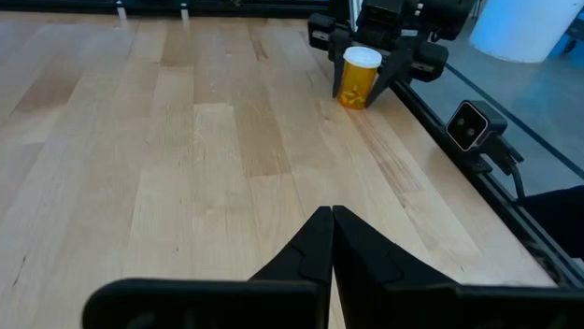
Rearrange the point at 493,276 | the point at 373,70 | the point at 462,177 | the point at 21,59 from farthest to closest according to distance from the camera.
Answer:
the point at 21,59, the point at 373,70, the point at 462,177, the point at 493,276

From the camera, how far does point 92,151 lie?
0.294 metres

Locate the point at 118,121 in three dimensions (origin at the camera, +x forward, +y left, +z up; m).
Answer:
(0.331, 0.190, 0.047)

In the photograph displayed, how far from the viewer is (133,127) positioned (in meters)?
0.327

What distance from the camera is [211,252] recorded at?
0.230 metres

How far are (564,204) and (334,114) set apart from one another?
0.260 metres

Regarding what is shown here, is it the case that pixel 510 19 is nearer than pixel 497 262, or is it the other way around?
pixel 497 262

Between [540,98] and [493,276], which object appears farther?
[540,98]

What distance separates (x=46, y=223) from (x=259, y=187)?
16.9 centimetres

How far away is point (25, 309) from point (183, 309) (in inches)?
8.99

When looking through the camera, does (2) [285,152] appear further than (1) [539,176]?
No

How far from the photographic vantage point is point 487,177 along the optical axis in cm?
32.2

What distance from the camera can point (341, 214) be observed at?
0.097 meters

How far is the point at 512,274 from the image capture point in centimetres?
24.2

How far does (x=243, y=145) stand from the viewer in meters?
0.324

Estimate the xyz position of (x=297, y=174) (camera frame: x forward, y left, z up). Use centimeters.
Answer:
(30.1, -0.6, -1.0)

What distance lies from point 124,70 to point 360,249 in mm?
444

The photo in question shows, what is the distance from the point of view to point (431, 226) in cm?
27.0

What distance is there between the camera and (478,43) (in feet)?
9.792

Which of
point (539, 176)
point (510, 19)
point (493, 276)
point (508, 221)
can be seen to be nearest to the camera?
point (493, 276)

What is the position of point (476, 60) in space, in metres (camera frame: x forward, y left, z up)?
(2.821, -1.735, 0.982)

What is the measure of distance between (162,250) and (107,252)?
3.8 cm

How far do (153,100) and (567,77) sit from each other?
368.0cm
